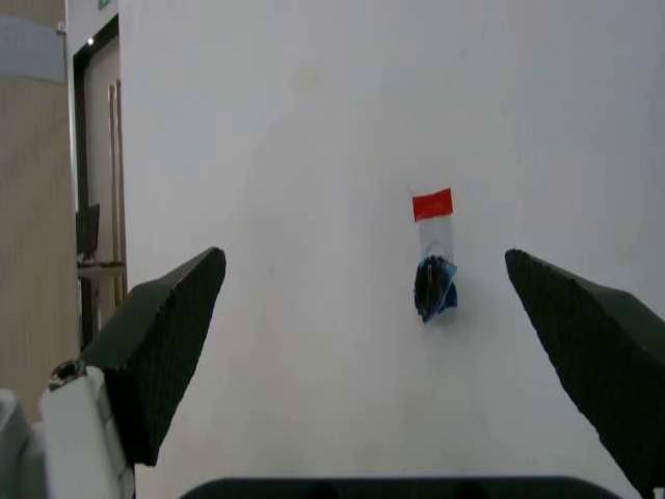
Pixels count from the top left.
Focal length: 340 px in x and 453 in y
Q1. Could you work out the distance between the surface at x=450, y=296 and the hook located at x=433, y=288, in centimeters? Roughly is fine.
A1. Somewhere around 2 centimeters.

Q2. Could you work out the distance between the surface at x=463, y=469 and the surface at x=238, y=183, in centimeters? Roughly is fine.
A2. Somewhere around 49 centimeters.

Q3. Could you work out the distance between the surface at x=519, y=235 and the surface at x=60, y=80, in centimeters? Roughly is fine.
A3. Somewhere around 225 centimeters.

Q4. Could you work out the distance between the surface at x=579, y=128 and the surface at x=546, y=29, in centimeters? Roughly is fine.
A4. Somewhere around 9 centimeters.

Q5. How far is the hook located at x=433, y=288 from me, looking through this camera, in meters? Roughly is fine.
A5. It's roughly 0.39 meters from the lens.

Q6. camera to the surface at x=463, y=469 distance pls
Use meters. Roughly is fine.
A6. Roughly 0.41 meters from the viewpoint.

